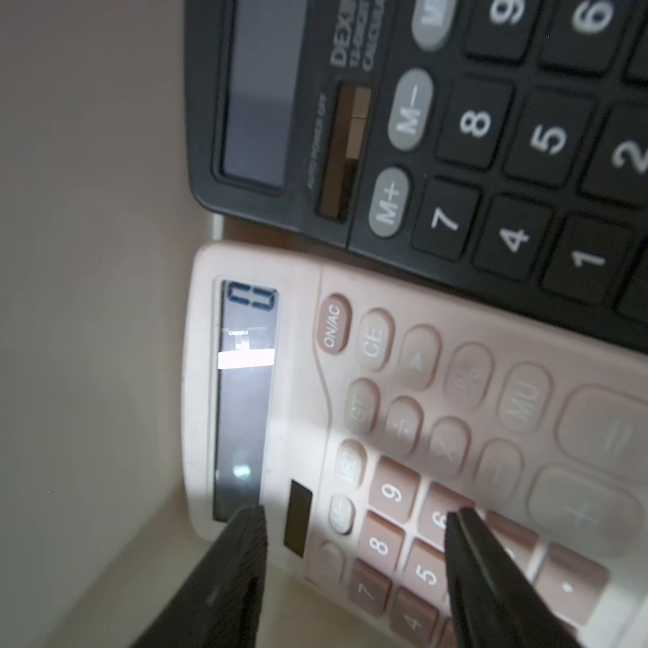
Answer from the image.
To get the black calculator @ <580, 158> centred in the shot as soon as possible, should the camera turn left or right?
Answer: right
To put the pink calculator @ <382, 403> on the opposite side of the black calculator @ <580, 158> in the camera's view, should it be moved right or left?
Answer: right
